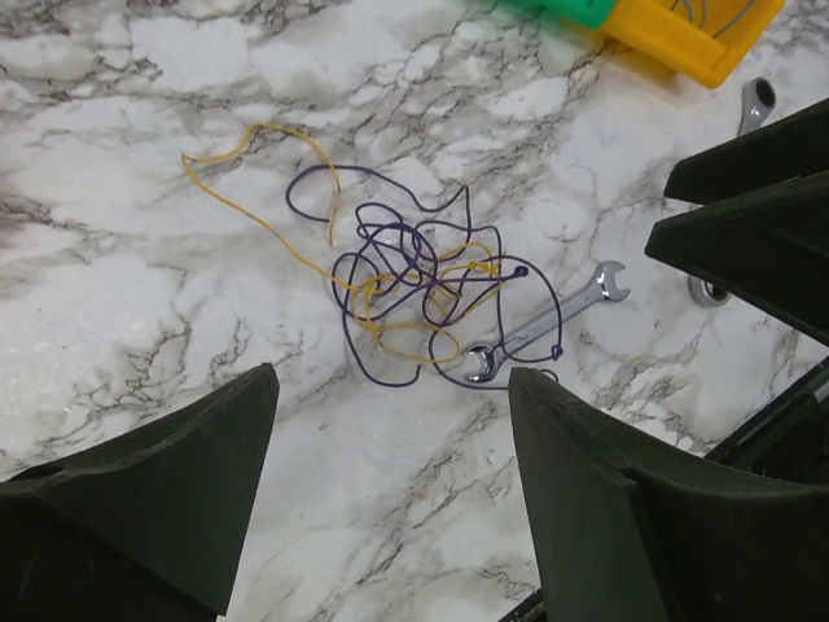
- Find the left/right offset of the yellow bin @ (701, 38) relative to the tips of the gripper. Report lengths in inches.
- right 8.4 inches
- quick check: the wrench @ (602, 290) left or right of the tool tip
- right
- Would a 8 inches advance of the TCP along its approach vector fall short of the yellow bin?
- yes
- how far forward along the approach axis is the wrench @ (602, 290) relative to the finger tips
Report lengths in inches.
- 6.2 inches
